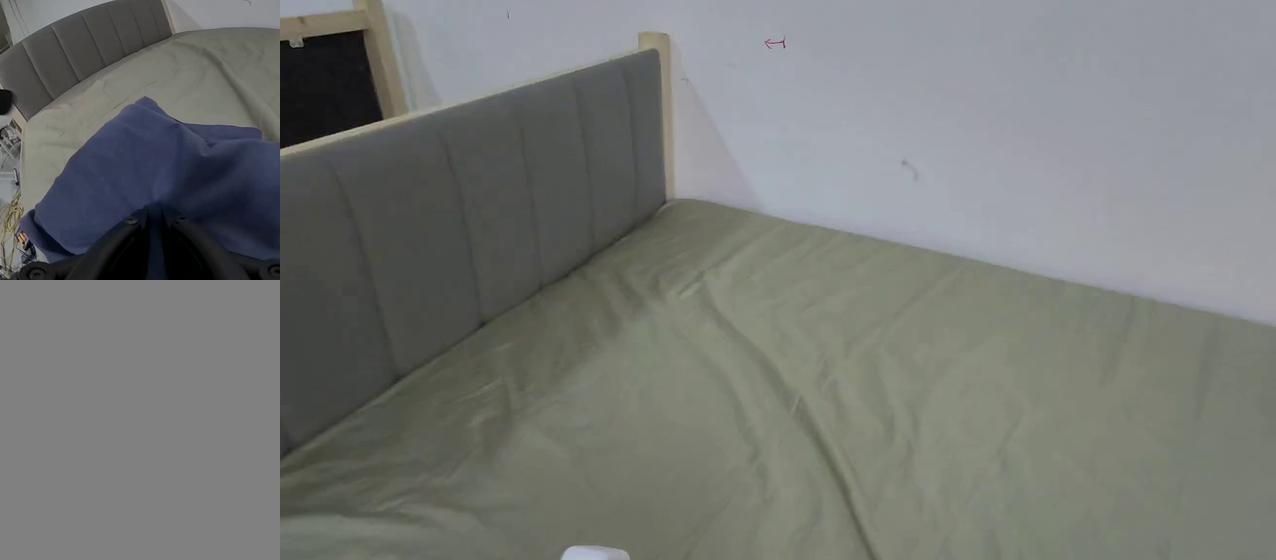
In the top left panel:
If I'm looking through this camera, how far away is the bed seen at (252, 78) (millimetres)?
215
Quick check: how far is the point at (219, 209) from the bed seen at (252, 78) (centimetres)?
24.3
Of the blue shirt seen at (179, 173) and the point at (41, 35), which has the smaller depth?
blue shirt seen at (179, 173)
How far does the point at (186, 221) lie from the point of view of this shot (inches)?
3.1
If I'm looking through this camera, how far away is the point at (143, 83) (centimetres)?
35.9
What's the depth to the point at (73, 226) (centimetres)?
10.4
